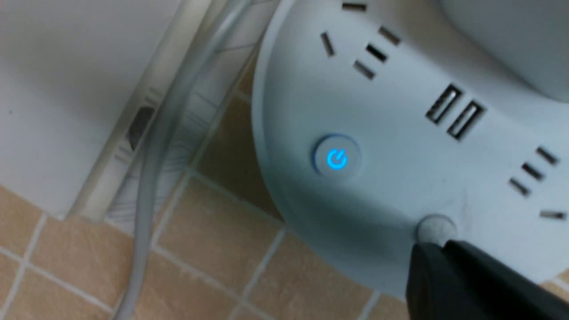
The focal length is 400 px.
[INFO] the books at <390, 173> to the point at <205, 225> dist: Not visible
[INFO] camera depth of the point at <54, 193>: 14 cm
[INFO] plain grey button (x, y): <435, 227>
